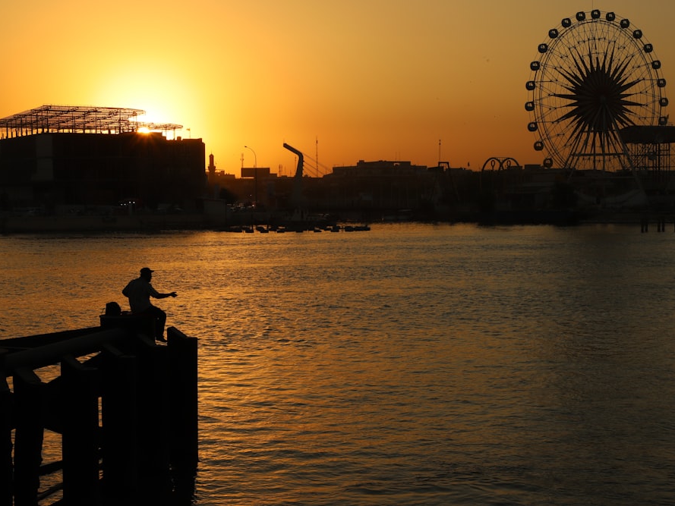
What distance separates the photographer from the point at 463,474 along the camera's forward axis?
15924 mm

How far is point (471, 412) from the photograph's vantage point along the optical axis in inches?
798

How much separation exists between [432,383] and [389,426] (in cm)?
461

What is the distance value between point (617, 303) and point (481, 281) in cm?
1567

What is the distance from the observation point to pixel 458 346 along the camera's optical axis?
30.1 m

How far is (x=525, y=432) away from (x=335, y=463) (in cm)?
415

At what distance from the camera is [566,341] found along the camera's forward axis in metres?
31.5

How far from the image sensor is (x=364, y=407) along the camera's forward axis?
20806mm

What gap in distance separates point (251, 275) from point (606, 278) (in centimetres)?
2443

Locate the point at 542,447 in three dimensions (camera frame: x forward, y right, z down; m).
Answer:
(17.49, 3.73, 3.54)

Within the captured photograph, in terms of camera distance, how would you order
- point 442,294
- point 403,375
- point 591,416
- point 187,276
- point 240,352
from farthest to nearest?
1. point 187,276
2. point 442,294
3. point 240,352
4. point 403,375
5. point 591,416

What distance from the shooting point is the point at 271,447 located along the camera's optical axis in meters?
17.5

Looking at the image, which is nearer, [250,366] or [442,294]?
[250,366]

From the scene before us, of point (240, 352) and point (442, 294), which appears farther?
point (442, 294)

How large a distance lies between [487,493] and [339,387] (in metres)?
8.47

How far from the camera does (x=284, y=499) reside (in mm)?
14842

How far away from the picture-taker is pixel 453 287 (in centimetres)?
5578

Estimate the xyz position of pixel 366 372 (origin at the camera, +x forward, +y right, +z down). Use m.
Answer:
(25.07, 0.75, 3.12)

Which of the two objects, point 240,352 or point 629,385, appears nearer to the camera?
point 629,385

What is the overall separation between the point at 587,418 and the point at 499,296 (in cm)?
2979

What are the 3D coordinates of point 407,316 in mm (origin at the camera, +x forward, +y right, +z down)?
(39525, 2867, 2619)

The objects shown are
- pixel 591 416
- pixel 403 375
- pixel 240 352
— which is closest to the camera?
pixel 591 416

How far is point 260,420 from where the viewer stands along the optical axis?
19.6m
